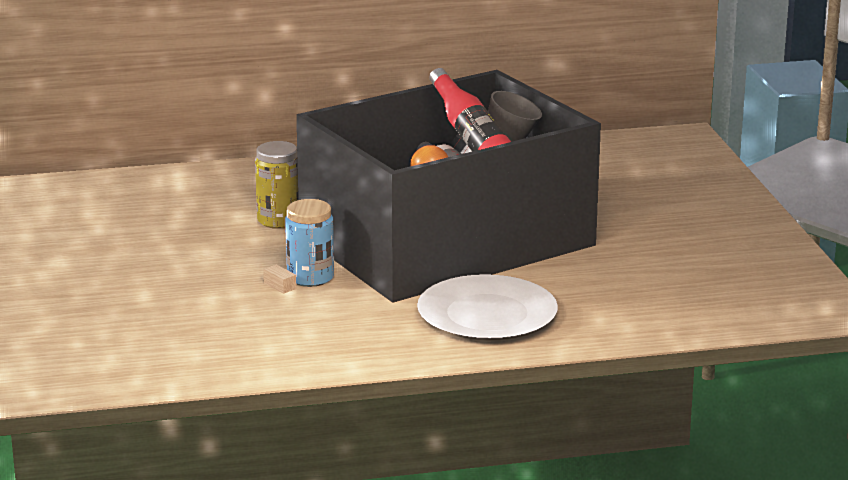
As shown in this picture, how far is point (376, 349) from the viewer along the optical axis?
3.045 meters

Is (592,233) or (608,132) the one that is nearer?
(592,233)

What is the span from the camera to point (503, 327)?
3.102 metres

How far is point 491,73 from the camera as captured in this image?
3500 millimetres

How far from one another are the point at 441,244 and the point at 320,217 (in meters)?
0.196

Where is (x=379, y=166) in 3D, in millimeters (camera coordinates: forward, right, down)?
(3123, -69, -114)

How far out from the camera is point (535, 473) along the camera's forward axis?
161.70 inches

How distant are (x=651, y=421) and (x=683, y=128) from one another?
2.177 ft

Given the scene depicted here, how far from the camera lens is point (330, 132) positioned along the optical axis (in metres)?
3.251

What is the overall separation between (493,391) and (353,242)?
0.897 meters

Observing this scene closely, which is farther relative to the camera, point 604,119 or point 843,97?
point 843,97

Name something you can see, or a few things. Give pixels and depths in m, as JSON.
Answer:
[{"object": "cup", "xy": [513, 114], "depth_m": 3.341}]

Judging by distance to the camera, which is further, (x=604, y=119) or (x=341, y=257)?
(x=604, y=119)

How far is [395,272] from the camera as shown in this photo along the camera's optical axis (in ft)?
10.393

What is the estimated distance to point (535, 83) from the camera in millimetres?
3798

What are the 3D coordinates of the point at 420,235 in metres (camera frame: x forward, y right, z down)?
(3.168, -0.005, -0.007)

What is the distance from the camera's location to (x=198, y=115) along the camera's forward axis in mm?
3688

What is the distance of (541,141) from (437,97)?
0.289m
